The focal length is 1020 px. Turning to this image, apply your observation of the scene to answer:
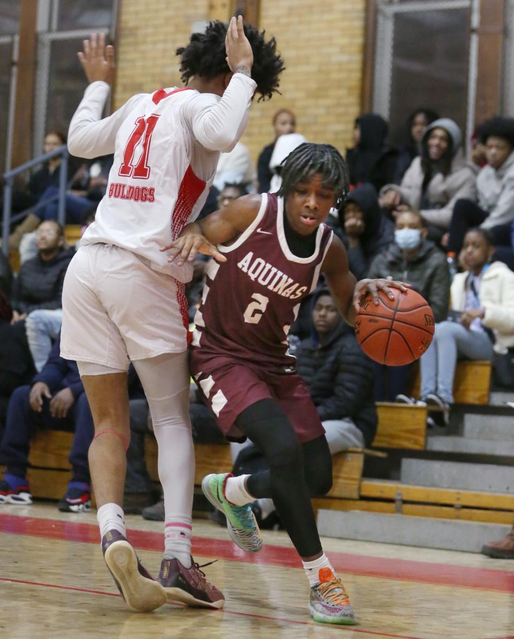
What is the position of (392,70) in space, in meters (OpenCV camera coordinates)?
(1.53, -2.81, 11.52)

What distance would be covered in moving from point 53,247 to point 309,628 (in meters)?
6.00

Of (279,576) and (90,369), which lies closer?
(90,369)

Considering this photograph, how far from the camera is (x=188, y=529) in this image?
351 centimetres

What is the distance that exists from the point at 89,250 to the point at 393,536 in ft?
11.4

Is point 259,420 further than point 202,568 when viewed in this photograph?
No

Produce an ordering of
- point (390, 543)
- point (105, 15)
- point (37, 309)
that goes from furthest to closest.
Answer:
1. point (105, 15)
2. point (37, 309)
3. point (390, 543)

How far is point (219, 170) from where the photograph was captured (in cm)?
1047

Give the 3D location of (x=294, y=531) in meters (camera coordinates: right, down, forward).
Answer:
(0.12, 0.70, 3.39)

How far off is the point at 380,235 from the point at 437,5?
4081 mm

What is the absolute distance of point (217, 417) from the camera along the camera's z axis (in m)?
3.55

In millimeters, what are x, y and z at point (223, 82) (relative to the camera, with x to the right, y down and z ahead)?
(-125, -884, 3803)

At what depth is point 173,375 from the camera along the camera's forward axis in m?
3.57

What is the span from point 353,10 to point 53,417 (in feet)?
21.0

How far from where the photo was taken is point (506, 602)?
396 cm

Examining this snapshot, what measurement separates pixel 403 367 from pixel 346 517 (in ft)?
5.20

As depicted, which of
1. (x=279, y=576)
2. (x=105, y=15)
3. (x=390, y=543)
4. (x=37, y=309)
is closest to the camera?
(x=279, y=576)

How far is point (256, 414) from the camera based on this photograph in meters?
3.44

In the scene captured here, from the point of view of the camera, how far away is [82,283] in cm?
350

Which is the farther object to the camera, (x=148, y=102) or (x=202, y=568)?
(x=202, y=568)

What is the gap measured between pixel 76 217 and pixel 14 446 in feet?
14.1

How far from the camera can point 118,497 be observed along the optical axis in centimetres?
340

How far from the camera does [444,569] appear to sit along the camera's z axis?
16.6 ft
